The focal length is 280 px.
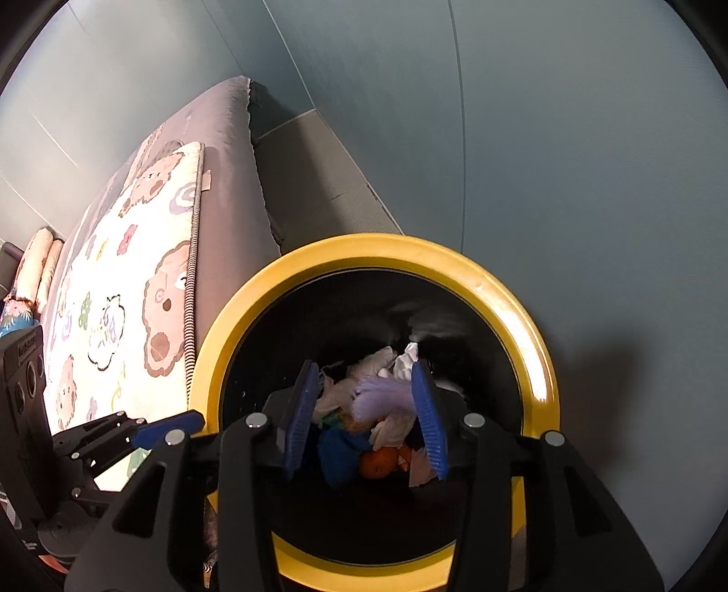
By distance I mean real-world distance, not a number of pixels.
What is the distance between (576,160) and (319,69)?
3.087 ft

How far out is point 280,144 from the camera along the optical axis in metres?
1.327

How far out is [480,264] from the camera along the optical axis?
0.378 metres

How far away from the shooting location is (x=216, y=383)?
0.658ft

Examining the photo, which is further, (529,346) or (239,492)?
(529,346)

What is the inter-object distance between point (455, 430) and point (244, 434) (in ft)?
0.212

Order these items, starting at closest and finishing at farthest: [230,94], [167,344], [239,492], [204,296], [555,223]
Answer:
[239,492]
[555,223]
[167,344]
[204,296]
[230,94]

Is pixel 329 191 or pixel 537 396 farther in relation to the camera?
pixel 329 191

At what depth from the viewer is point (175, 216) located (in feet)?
1.246

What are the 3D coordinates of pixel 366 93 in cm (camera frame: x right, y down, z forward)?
(0.0, -40.4, 45.5)

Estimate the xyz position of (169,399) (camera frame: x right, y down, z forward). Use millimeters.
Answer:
(-213, 112, 231)

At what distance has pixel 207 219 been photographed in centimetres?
40.3

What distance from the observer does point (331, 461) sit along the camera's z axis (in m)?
0.305

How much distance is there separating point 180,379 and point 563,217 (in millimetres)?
386

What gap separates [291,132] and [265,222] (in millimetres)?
1089

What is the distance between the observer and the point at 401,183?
58.1 centimetres

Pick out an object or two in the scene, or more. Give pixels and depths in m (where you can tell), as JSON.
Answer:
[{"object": "bin", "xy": [523, 328], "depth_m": 0.157}, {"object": "glove", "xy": [339, 449], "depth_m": 0.316}, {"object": "sleeve", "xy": [382, 399], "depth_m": 0.317}, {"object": "blanket", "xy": [114, 319]}]

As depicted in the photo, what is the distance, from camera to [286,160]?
4.039 ft
